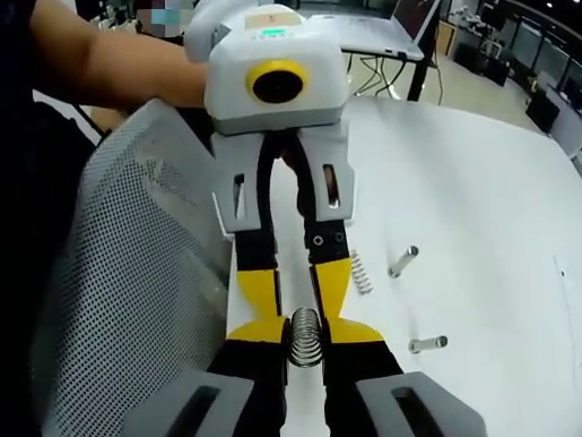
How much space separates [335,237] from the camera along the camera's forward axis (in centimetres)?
13.2

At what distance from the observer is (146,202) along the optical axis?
206 mm

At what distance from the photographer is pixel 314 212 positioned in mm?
135

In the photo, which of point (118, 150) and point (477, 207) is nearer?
point (118, 150)

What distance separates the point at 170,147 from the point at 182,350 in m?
0.218

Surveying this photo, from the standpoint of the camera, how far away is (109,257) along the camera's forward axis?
15.9 cm

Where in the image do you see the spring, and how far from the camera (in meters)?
[307,337], 0.105 meters

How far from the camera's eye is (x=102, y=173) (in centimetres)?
15.7

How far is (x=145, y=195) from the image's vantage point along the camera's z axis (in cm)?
20.5

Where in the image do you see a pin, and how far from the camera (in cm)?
[404,260], 22.8 cm

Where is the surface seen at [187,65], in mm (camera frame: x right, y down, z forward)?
(-105, -153, 188)

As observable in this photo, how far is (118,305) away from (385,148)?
437mm

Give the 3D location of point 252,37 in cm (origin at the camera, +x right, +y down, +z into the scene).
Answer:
(-1.5, -7.0, 7.3)

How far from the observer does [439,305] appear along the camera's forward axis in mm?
233

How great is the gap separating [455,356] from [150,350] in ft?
1.061

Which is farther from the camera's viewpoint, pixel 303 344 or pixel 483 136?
pixel 483 136

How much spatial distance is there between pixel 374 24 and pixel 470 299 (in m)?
0.633

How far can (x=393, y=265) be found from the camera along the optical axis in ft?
0.840

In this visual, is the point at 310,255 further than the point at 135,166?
No
